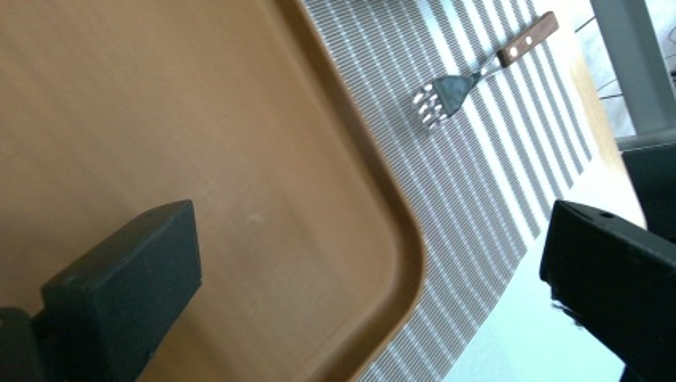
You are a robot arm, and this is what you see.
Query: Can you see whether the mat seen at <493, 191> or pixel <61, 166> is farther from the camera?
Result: mat seen at <493, 191>
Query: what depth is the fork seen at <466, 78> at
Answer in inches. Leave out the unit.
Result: 8.3
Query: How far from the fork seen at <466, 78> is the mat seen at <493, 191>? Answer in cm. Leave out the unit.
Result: 7.3
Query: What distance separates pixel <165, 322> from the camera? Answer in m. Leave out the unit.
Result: 0.075
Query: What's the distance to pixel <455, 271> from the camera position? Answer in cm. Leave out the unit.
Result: 19.6
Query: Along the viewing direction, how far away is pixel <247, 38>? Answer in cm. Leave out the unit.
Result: 13.7
